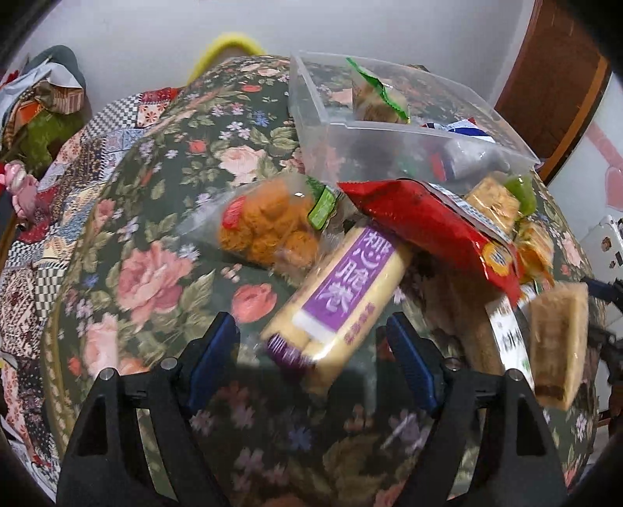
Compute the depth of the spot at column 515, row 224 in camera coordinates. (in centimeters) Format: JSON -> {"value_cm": 14.4}
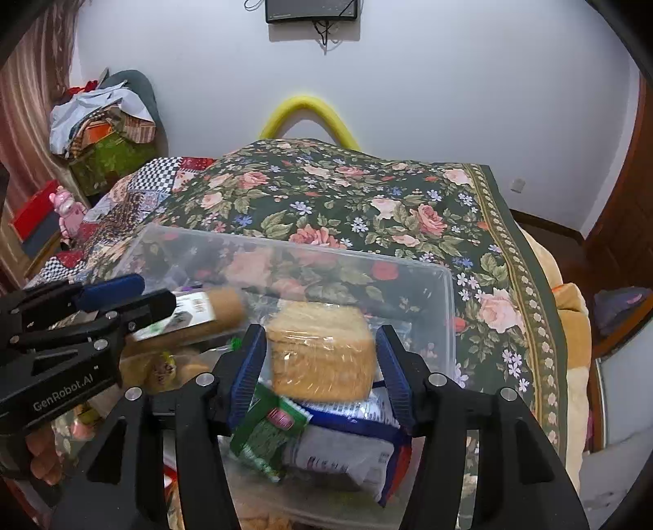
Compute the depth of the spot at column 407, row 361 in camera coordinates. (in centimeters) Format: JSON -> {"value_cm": 8.6}
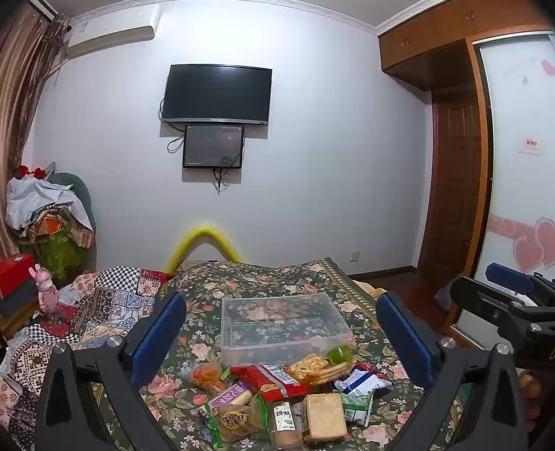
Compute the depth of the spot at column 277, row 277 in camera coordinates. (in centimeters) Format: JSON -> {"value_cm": 88.1}
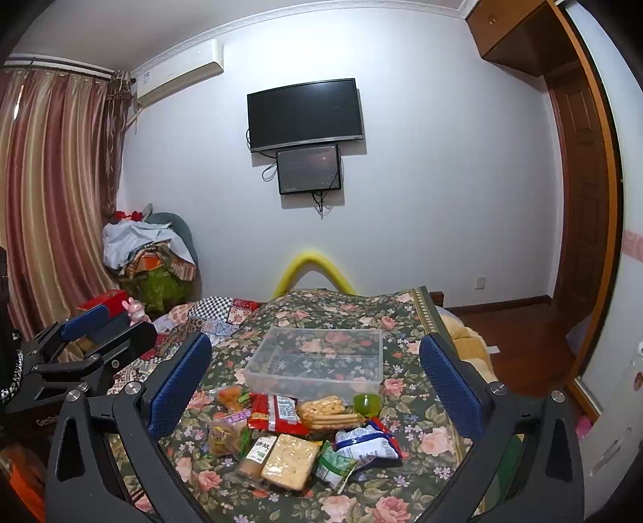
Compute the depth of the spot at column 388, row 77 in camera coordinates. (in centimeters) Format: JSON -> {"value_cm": 125.0}
